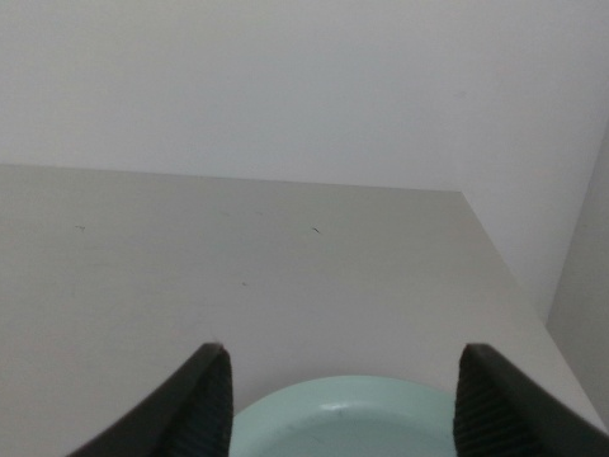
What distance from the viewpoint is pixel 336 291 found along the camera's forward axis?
456mm

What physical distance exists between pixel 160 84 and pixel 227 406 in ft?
1.781

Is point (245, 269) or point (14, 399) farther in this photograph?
point (245, 269)

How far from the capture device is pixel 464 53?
0.592m

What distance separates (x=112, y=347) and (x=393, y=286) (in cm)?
22.1

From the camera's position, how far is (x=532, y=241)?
69.9cm

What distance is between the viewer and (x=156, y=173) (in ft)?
2.136

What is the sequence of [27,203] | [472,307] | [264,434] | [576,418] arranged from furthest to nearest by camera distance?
[27,203], [472,307], [264,434], [576,418]

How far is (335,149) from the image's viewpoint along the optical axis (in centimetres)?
63.7

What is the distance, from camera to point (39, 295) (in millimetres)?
423

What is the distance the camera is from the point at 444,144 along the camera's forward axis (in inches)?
25.08

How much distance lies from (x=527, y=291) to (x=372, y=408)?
475 mm

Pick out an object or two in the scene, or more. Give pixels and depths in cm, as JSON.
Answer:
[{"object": "green bowl", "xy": [344, 413], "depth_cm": 32.9}]

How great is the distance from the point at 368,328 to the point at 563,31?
388 mm

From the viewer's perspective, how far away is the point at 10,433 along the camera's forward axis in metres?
0.307

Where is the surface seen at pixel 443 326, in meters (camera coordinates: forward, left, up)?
(0.422, -0.102, -0.073)

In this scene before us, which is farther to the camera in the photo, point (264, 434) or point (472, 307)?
point (472, 307)

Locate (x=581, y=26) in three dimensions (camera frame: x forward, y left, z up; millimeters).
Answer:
(583, -281, 205)
